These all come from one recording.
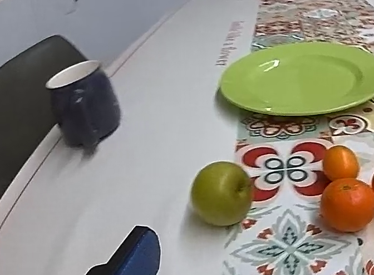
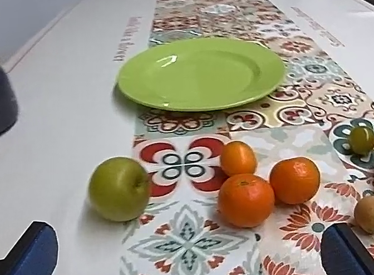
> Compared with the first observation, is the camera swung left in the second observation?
No.
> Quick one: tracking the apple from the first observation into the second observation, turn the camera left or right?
Left.
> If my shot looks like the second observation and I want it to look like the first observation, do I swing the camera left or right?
Left.
